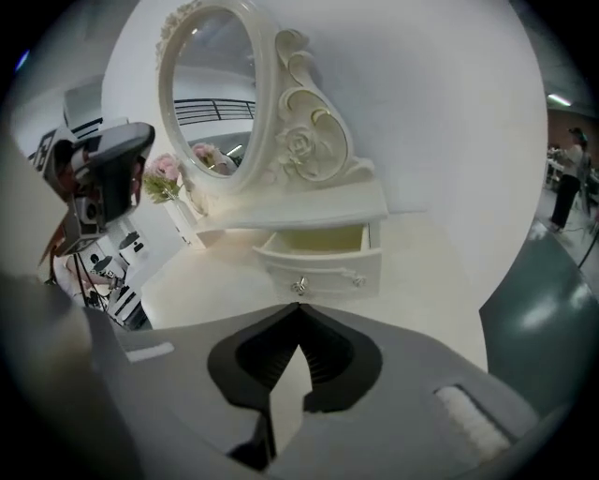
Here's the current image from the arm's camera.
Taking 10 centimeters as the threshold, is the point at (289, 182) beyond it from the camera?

yep

